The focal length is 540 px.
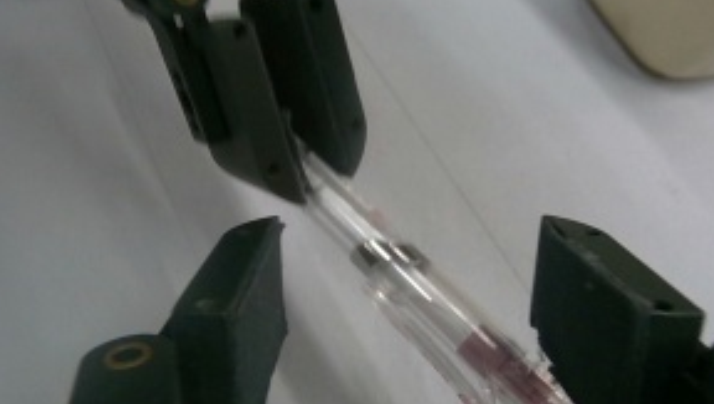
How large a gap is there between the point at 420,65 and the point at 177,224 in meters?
0.116

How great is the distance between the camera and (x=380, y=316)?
160 mm

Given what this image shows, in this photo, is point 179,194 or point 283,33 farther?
point 179,194

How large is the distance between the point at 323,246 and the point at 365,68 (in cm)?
8.0

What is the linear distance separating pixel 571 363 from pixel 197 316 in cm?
5.9

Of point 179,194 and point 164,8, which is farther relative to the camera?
point 179,194

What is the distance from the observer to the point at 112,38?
0.193 m

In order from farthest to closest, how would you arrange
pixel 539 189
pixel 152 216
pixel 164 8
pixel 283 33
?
pixel 539 189
pixel 152 216
pixel 283 33
pixel 164 8

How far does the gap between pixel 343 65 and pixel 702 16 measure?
18.0 centimetres

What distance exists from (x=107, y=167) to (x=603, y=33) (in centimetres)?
22.5

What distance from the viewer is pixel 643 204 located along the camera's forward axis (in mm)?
207

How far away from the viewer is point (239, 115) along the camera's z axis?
0.333ft

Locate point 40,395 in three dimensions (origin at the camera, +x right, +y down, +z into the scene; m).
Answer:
(-0.078, 0.048, 0.131)

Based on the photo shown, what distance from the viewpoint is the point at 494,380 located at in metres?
0.099

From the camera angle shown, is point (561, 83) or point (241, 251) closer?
point (241, 251)

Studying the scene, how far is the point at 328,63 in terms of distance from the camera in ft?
0.372

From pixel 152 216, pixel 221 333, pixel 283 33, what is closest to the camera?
pixel 221 333

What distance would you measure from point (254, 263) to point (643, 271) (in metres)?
0.057

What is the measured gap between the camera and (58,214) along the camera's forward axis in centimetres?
15.5

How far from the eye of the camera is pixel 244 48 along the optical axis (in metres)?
0.098

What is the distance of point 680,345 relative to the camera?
0.222ft

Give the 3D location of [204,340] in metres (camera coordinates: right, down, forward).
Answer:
(-0.019, 0.017, 0.065)

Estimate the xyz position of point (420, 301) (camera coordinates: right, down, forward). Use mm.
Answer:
(12, 19, 105)
